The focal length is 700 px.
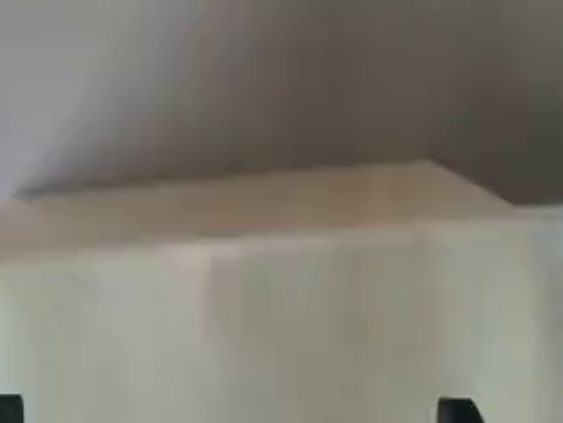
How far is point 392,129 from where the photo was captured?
409mm

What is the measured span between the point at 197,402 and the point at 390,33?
0.845ft

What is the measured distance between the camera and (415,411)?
9.00 inches

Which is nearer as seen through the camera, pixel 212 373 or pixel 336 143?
pixel 212 373

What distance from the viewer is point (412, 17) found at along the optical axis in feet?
1.312

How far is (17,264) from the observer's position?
0.221m

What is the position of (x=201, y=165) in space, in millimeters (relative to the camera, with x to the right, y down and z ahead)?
(-48, -28, 417)

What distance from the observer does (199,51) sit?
1.338 feet

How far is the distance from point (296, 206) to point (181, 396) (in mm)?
95

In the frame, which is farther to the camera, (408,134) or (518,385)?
(408,134)

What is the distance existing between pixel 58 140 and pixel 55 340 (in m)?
0.224

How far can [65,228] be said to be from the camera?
0.935 feet

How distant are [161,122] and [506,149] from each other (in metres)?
0.203

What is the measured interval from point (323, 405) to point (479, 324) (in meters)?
0.056

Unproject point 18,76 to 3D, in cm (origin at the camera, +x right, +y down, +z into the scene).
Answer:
(-15.8, -8.1, 41.6)

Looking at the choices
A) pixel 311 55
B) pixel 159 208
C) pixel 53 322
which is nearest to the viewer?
pixel 53 322

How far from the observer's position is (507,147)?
407 millimetres

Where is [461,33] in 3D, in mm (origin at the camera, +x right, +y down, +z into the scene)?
(103, -103, 400)

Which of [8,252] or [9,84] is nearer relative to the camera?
[8,252]

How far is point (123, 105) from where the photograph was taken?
1.363ft

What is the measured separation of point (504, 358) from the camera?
0.232m

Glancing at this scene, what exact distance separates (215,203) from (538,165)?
0.201 metres

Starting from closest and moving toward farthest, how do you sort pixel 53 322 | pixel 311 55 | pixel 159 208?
pixel 53 322 < pixel 159 208 < pixel 311 55
